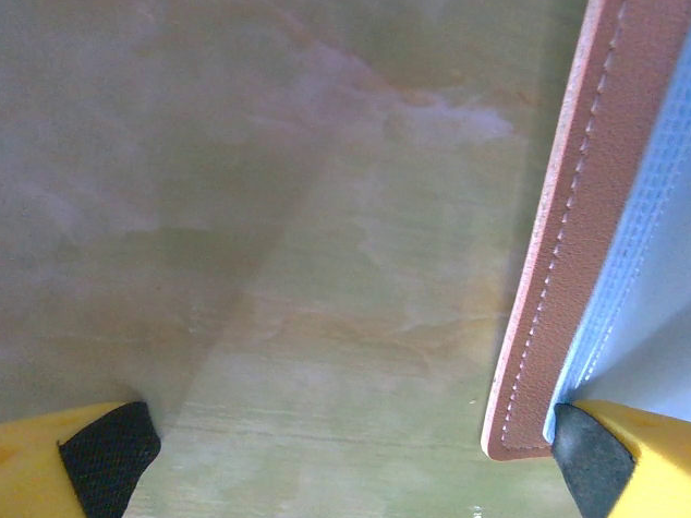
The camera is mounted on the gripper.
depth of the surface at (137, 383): 87 millimeters
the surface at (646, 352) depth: 84 millimeters
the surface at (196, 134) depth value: 67 millimeters
